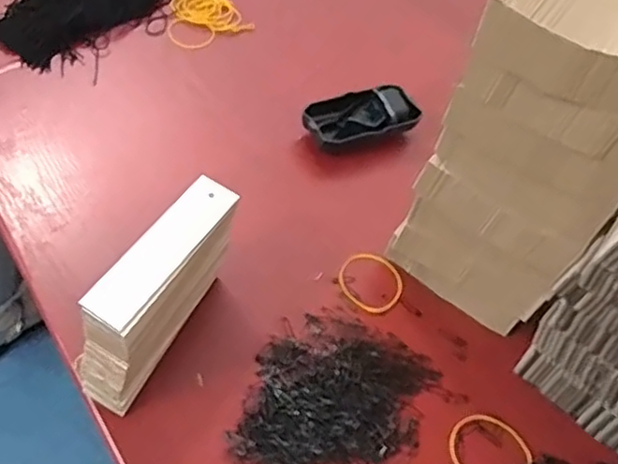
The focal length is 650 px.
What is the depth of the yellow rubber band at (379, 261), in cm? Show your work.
Endpoints: (336, 282), (404, 282)
Real size ≈ 5.4 cm
Size in the image = 404 − 336 = 68 px
Depth = focal length × real size / size in the image = 650 × 5.4 / 68 = 51.6 cm
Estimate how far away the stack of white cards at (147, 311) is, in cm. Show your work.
Endpoints: (223, 186), (84, 393)
Real size ≈ 16.8 cm
Size in the image = √((223 − 84)² + (393 − 186)²) = 249 px
Depth = focal length × real size / size in the image = 650 × 16.8 / 249 = 43.9 cm
